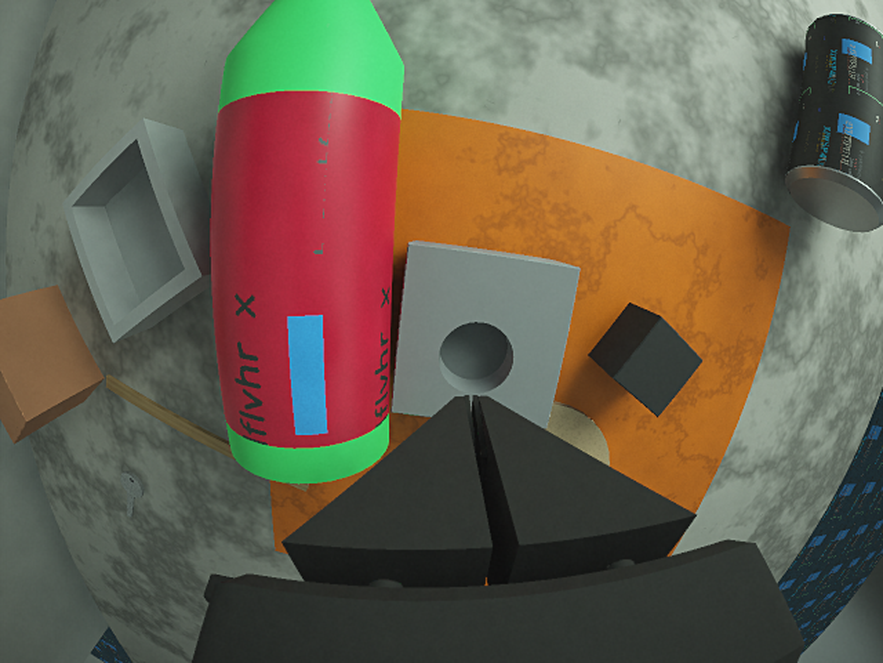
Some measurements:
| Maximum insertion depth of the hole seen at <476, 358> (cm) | 1.5 |
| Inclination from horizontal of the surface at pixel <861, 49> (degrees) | 39 |
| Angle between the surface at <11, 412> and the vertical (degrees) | 89 |
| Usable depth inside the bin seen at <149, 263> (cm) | 2.7 |
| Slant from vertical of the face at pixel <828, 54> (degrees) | 13 |
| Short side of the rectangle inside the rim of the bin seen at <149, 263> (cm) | 5.9 |
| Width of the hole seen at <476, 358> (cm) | 2.8 |
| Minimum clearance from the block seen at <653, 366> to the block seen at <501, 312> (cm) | 2.6 |
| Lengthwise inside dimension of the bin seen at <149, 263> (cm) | 7.0 |
